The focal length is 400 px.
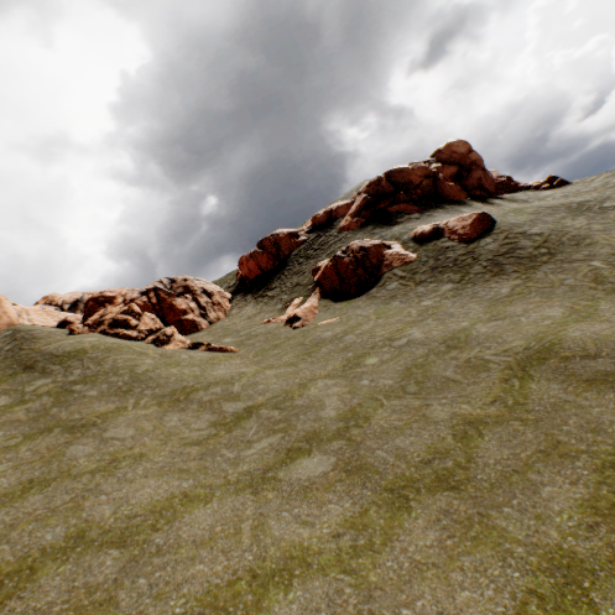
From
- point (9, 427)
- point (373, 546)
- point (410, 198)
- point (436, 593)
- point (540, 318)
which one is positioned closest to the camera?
point (436, 593)

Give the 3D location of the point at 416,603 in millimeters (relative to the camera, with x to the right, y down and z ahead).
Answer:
(1675, 4638, 6840)

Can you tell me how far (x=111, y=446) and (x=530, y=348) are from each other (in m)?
13.7

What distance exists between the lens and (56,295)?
197ft

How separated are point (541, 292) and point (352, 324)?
885 centimetres

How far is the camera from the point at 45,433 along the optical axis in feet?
43.3

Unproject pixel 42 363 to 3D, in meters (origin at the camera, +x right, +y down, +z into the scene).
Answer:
(-13.11, 2.74, 18.76)

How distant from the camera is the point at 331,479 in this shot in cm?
1026

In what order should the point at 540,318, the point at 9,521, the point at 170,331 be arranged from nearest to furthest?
the point at 9,521
the point at 540,318
the point at 170,331

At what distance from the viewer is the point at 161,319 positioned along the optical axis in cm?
3125

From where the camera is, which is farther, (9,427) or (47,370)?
(47,370)

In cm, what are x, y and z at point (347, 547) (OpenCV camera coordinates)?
(71, 456, 808)

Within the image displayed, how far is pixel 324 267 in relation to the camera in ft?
97.9

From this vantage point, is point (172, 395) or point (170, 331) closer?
point (172, 395)

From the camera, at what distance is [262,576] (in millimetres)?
7460

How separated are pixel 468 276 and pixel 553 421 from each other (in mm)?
12992

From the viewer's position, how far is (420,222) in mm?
31387

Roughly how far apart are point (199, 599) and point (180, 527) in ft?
6.45

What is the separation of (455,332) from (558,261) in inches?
308

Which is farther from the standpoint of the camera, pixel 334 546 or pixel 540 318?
pixel 540 318

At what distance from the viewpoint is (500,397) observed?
472 inches

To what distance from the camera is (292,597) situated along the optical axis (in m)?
7.03

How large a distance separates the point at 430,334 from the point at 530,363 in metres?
4.71
